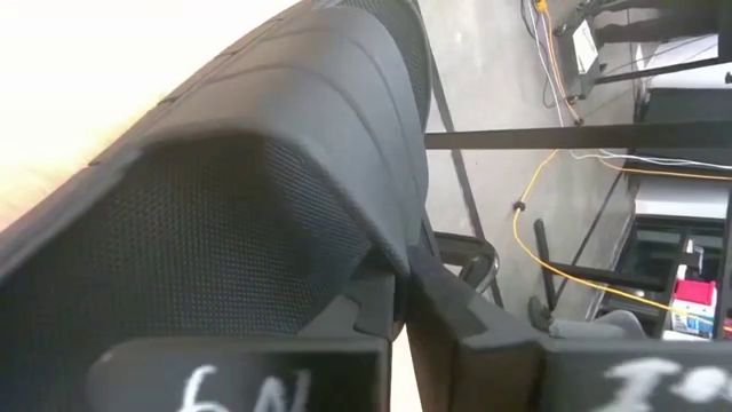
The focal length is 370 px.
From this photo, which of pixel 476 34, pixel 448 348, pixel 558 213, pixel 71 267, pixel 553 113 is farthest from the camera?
pixel 558 213

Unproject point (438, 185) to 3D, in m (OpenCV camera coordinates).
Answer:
(0.303, -0.077, 1.538)

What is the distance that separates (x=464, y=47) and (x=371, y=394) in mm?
1688

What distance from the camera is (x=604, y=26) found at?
2398 millimetres

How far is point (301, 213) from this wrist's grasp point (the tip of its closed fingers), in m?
0.04

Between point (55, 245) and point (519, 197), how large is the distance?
2.19 m

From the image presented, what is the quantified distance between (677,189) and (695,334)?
2.30 meters

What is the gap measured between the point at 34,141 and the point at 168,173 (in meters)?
0.04

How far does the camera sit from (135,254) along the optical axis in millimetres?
99

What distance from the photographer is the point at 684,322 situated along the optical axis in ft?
5.17

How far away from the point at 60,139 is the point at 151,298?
0.06 m

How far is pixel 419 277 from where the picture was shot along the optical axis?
0.09 m

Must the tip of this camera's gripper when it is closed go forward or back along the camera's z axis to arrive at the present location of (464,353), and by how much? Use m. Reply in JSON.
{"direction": "back", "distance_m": 0.050}

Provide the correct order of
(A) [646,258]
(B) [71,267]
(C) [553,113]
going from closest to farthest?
(B) [71,267] < (C) [553,113] < (A) [646,258]

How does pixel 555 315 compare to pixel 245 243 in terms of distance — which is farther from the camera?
pixel 555 315

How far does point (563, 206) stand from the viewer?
8.292 feet

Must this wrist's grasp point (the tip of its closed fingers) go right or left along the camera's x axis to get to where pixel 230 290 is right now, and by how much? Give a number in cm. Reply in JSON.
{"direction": "left", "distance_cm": 5.2}

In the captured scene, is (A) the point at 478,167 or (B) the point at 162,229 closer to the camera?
(B) the point at 162,229

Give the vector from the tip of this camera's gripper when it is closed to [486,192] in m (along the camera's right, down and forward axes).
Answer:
(0.583, -0.076, 1.712)

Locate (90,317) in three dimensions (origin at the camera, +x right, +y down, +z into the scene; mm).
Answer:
(-73, 30, 98)

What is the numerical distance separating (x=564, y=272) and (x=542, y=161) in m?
0.77

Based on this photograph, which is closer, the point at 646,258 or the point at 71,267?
the point at 71,267

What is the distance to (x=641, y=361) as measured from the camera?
0.115 feet

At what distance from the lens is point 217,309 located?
113 millimetres

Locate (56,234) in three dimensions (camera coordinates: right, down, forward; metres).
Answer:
(-0.075, 0.007, 0.090)

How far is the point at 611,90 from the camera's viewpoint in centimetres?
278.5

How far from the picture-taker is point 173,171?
3.90 inches
